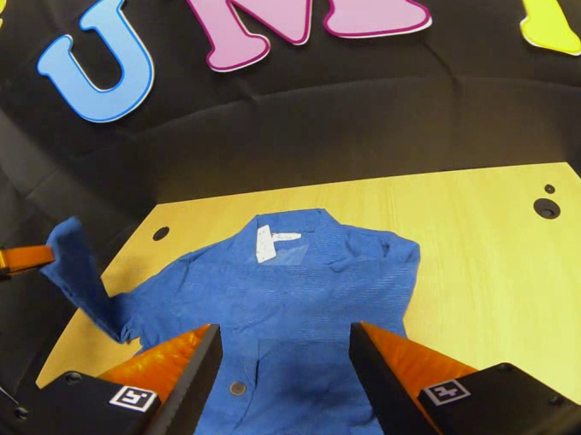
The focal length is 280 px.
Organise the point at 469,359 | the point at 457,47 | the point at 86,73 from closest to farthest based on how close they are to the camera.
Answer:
the point at 469,359 < the point at 457,47 < the point at 86,73

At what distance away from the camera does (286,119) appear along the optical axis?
46.3 cm

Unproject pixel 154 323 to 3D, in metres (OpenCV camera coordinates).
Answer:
(-0.238, 0.215, 0.409)

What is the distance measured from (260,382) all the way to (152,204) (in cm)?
70.1

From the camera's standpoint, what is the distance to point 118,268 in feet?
2.016

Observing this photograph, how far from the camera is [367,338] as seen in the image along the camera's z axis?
121 millimetres

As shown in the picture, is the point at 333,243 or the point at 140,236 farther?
the point at 140,236

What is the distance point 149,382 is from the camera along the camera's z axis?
76 millimetres

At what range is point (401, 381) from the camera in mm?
80

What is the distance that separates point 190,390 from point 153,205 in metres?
0.822

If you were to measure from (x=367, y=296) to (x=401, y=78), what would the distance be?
1.194ft

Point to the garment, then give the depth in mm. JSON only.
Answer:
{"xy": [291, 327], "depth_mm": 344}

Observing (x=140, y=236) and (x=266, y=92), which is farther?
(x=140, y=236)

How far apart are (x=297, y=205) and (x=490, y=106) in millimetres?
445

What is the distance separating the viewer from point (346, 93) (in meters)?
0.396

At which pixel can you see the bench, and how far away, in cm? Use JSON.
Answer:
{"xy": [496, 259], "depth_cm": 31.3}

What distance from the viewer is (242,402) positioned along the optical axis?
10.27 inches

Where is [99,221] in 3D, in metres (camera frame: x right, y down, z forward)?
(-0.685, 0.020, 0.817)

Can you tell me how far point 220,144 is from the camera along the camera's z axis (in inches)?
21.31
